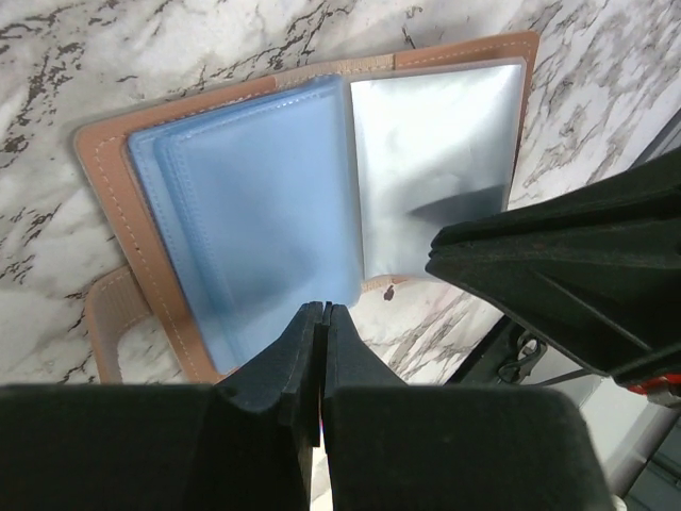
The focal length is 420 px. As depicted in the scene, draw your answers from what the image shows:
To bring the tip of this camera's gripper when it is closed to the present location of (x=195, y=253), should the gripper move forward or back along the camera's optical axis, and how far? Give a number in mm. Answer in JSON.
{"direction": "back", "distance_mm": 21}

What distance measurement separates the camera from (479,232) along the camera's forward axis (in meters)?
0.153

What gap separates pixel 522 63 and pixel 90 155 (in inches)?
5.41

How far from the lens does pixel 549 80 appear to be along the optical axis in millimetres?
233

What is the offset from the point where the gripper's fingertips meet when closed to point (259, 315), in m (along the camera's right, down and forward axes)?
(-0.025, 0.002, 0.006)

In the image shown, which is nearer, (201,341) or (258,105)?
(258,105)

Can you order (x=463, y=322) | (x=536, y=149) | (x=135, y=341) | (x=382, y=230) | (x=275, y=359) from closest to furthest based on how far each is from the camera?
(x=275, y=359) → (x=135, y=341) → (x=382, y=230) → (x=536, y=149) → (x=463, y=322)

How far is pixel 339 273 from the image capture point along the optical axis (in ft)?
0.566

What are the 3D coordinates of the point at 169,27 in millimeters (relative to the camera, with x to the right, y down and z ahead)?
(-45, -60, 106)

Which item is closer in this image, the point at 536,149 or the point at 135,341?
the point at 135,341

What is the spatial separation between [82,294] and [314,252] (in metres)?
0.076

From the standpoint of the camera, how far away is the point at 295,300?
16.3cm

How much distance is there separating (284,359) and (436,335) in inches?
8.10

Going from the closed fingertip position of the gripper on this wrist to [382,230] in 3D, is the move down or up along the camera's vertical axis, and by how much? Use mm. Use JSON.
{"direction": "up", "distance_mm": 32}

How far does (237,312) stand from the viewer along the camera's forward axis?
14.9 centimetres

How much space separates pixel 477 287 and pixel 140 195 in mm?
120

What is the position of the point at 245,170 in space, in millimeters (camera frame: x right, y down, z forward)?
(-29, -27, 124)

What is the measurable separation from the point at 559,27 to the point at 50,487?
269 millimetres

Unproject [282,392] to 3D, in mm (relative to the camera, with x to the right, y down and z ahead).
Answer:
(-11, 23, 72)

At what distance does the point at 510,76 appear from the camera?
14.0 cm

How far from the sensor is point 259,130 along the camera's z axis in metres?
0.121

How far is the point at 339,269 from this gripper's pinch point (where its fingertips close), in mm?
28

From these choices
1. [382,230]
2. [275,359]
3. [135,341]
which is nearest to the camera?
[275,359]

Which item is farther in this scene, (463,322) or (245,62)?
(463,322)

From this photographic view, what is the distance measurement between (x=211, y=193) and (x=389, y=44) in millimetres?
88

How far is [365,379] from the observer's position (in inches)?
3.17

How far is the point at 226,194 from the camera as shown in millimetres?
124
